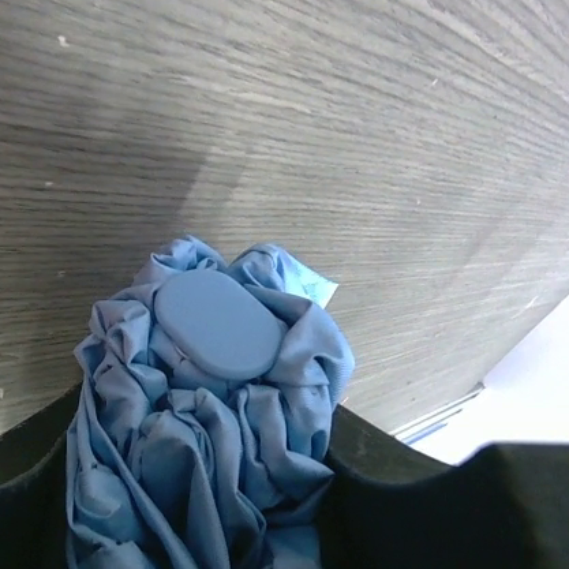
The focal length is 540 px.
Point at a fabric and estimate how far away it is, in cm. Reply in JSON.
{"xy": [199, 476], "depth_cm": 8.0}
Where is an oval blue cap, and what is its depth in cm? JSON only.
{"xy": [212, 318], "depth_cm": 9.4}
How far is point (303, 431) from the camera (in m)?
0.086
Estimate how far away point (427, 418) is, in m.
0.562
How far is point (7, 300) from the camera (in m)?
0.112
